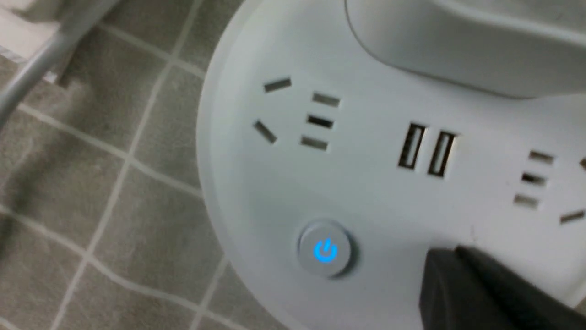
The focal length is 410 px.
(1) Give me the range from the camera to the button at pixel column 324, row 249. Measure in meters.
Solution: 0.117 meters
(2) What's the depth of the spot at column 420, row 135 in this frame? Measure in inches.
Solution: 4.5 inches
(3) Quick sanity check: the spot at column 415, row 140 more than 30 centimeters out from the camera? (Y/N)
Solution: N
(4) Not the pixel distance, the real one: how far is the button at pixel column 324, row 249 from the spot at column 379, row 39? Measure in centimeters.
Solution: 5.8 centimeters
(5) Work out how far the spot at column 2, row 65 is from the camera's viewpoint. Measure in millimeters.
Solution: 144 millimeters
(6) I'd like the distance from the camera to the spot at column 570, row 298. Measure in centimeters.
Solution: 12.4 centimeters
